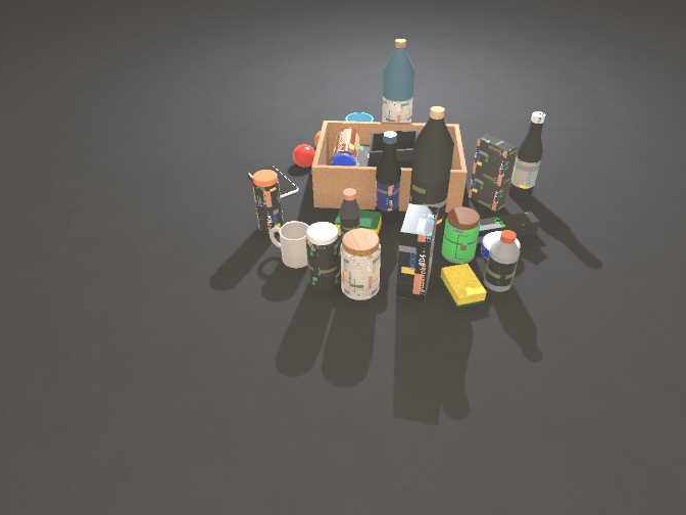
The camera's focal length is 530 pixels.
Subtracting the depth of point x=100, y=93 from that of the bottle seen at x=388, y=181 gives -73 cm.
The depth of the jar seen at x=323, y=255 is 106 cm.
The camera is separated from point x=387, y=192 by 126 cm.
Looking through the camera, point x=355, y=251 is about 103 cm away.
